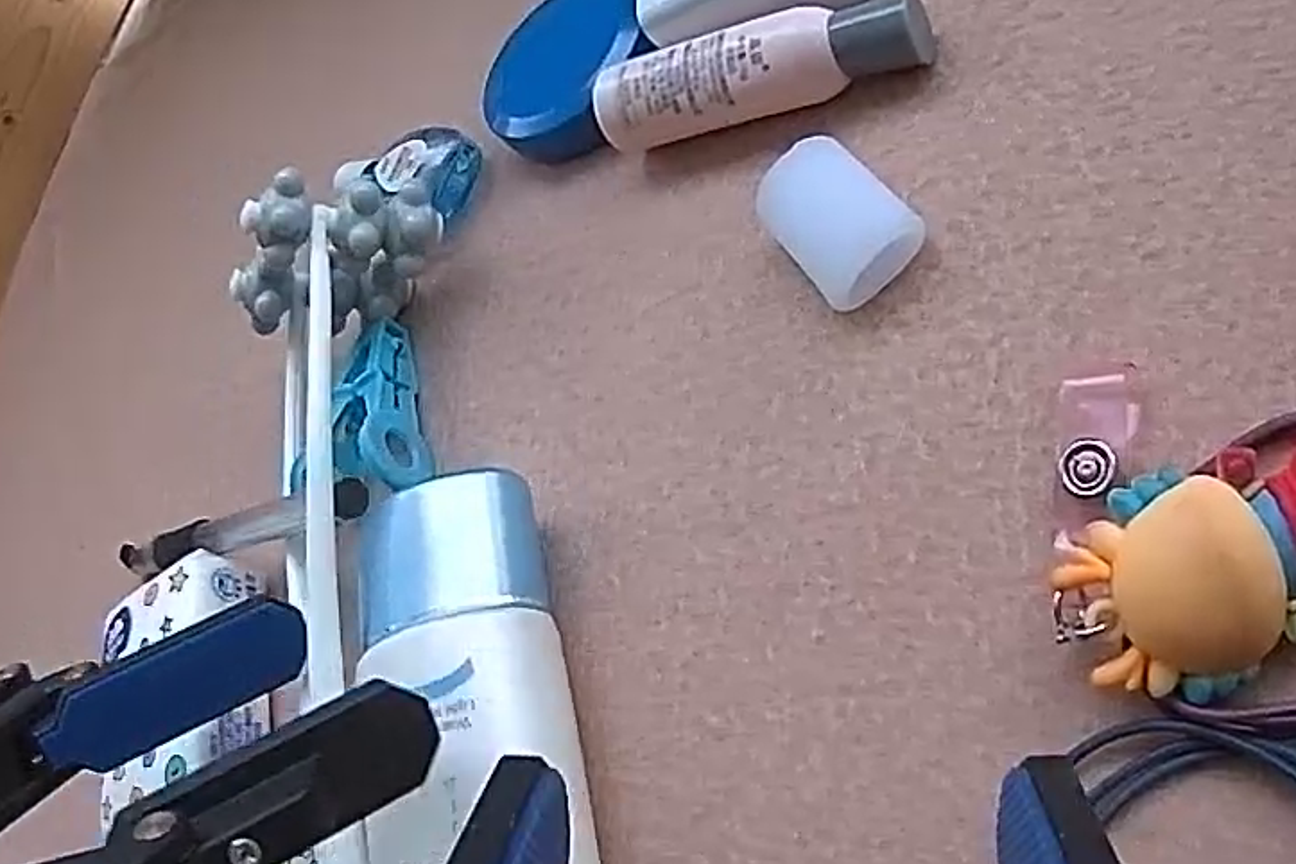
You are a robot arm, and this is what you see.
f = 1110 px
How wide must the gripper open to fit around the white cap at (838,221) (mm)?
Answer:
20 mm.
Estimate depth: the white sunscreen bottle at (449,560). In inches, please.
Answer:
8 in.
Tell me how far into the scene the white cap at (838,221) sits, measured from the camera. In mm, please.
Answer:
188 mm.
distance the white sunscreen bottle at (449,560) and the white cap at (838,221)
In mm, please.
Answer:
92 mm.
